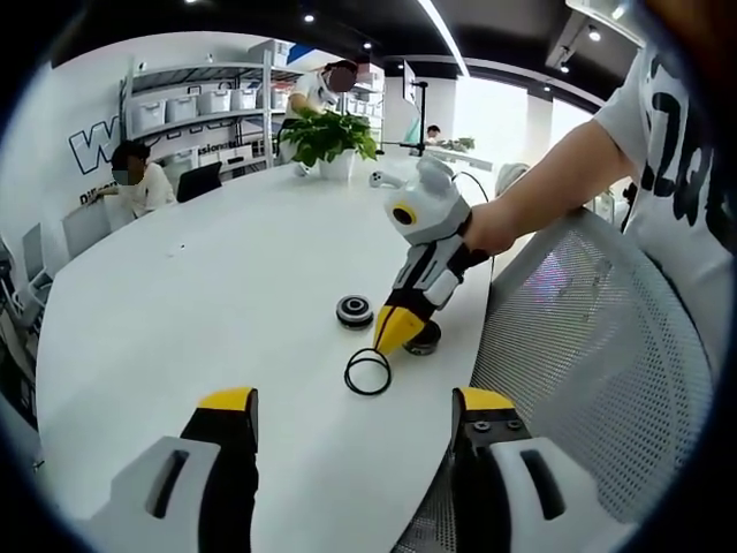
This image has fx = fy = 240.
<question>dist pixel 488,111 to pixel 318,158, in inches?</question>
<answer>197</answer>
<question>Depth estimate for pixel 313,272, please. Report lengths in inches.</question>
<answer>14</answer>
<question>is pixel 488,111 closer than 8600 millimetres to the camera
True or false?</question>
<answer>True.</answer>
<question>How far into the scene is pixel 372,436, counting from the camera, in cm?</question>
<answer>17</answer>
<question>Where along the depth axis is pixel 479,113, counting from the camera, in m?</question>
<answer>3.80</answer>
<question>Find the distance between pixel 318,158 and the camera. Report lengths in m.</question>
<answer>0.80</answer>
